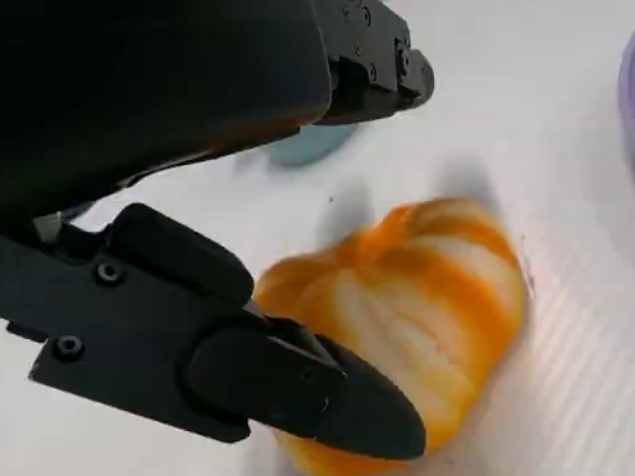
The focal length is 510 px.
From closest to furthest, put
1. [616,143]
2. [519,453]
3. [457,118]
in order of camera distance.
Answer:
1. [519,453]
2. [616,143]
3. [457,118]

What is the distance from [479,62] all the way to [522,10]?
0.043m

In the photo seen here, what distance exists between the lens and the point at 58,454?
0.853 feet

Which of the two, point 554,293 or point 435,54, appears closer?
point 554,293

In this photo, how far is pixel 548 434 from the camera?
0.457 ft

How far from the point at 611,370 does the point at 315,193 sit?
17.1 centimetres

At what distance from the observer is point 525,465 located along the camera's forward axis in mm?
138

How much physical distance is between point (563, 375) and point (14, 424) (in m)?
0.302

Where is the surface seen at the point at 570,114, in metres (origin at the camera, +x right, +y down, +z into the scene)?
(0.108, -0.053, 0.212)

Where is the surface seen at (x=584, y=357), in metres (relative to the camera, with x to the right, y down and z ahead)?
(0.080, 0.036, 0.147)

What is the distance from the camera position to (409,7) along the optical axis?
356 millimetres

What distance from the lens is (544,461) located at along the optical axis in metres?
0.136

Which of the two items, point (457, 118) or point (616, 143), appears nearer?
point (616, 143)

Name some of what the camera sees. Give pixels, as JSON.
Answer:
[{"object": "bread", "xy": [416, 311]}]

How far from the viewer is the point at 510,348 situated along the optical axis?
0.527 ft

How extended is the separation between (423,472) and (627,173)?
0.128 m

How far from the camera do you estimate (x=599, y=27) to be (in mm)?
236

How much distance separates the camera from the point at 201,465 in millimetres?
205
